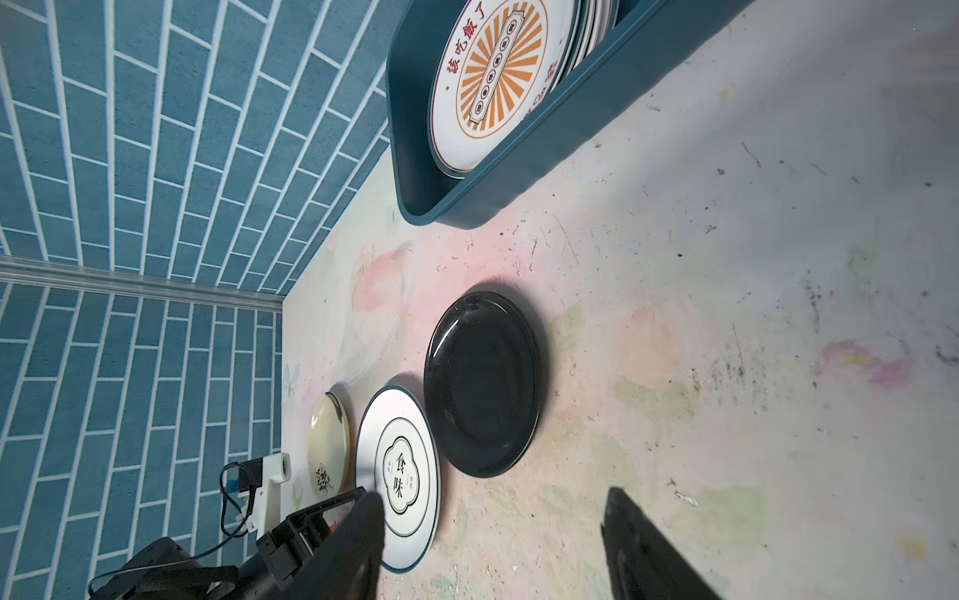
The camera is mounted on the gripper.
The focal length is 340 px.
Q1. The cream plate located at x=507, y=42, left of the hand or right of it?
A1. Looks like right.

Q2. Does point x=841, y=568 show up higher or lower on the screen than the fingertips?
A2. Point x=841, y=568 is lower in the picture.

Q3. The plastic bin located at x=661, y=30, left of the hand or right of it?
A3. Looks like right.

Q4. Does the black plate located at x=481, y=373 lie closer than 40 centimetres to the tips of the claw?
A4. Yep

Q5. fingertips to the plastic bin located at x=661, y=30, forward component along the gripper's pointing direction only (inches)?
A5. 6.6 inches in the pointing direction.

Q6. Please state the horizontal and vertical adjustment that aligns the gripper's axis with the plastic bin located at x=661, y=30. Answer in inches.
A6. It's 3.9 inches right and 5.3 inches up in the gripper's frame.

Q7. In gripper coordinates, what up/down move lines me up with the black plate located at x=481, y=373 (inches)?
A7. The gripper should go 4.0 inches down.

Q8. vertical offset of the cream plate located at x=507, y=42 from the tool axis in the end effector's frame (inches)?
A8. Go 6.0 inches up.

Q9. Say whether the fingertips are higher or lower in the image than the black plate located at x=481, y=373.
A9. In the image, the fingertips appear lower than the black plate located at x=481, y=373.

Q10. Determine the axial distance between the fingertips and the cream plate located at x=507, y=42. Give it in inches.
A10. 11.8 inches more.

